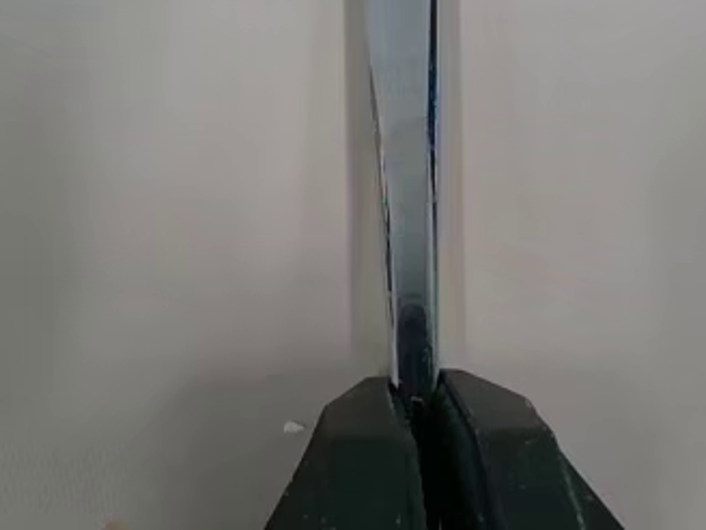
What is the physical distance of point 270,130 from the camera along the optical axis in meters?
0.106

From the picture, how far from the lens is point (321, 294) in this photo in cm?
10.2

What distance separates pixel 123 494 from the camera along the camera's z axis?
0.310 ft

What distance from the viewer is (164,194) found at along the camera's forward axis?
4.04 inches

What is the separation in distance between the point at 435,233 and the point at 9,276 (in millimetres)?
51

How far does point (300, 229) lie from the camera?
10.3 cm

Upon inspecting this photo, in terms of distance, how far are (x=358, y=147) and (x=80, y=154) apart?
0.034 meters

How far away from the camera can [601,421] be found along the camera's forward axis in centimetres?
9.7

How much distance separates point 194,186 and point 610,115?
53 millimetres

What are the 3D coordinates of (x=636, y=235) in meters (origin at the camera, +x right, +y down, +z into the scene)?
(0.035, -0.003, 0.106)

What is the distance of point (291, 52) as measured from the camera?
109 mm

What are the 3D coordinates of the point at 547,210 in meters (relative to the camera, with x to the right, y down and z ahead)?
(0.024, -0.006, 0.105)

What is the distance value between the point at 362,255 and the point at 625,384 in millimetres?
34

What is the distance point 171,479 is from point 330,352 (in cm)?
2.4

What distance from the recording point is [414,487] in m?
0.071

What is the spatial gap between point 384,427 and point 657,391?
0.124 feet

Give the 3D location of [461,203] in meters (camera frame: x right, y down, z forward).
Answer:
(0.013, -0.007, 0.104)

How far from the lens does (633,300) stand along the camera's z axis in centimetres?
10.3
